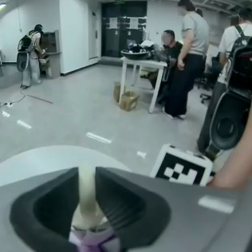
Q1. Which is further into the scene, point (55,46) or point (12,57)? Reply in plain English.
A1. Point (12,57), by depth.

Q2. depth of point (118,41)
(Unit: feet) Reply in plain English.
A2. 13.6 ft.

Q3. Tell me which of point (12,45) and point (134,134) sits nearer to the lens. Reply in plain English.
A3. Point (134,134), by the look of it.

Q4. Point (39,2) vs point (140,154): is the first one farther from the camera?
A4. yes

Q5. Estimate the distance that separates point (12,45) and point (118,41). (Unit: feet) Reply in plain English.
A5. It comes to 13.6 ft.

